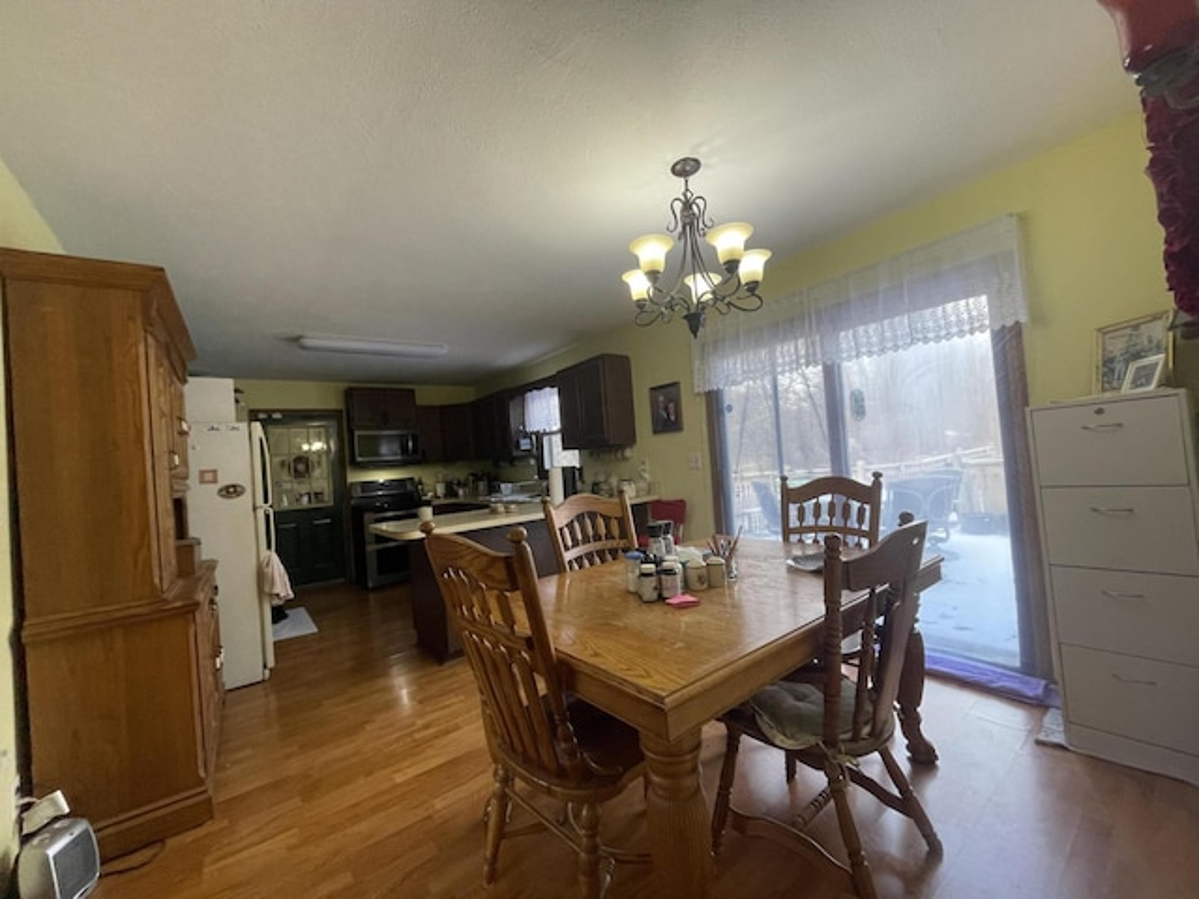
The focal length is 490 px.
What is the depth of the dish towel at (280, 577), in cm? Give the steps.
Edges: (267, 550), (283, 604)
Actual size ≈ 33.8 cm
Size in the image = √((283 - 267)² + (604 - 550)²) = 56 px
Distance from the camera = focal length × actual size / size in the image = 490 × 33.8 / 56 = 295.8 cm
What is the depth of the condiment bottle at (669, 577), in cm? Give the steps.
Edges: (668, 560), (672, 598)
Actual size ≈ 11.9 cm
Size in the image = √((672 - 668)² + (598 - 560)²) = 38 px
Distance from the camera = focal length × actual size / size in the image = 490 × 11.9 / 38 = 153.4 cm
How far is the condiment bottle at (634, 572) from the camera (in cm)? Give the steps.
Edges: (636, 550), (629, 592)
Actual size ≈ 14.2 cm
Size in the image = √((636 - 629)² + (592 - 550)²) = 43 px
Distance from the camera = focal length × actual size / size in the image = 490 × 14.2 / 43 = 161.8 cm
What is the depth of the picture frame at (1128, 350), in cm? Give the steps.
Edges: (1169, 310), (1095, 391)
Actual size ≈ 41.8 cm
Size in the image = √((1169 - 1095)² + (391 - 310)²) = 110 px
Distance from the camera = focal length × actual size / size in the image = 490 × 41.8 / 110 = 186.2 cm
